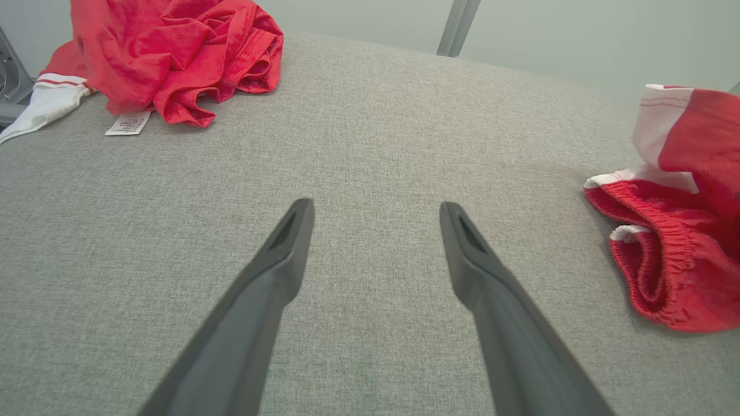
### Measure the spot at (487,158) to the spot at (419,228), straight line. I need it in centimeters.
Around 10.8 centimeters, point to point.

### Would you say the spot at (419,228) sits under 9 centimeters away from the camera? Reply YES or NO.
NO

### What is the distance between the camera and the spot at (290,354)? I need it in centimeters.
The spot at (290,354) sits about 16.8 centimeters away.

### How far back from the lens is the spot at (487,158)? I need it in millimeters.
I'd estimate 282 millimeters.

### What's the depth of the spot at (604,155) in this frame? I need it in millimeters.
About 322 millimeters from the camera.

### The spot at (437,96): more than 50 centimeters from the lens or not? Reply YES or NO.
NO

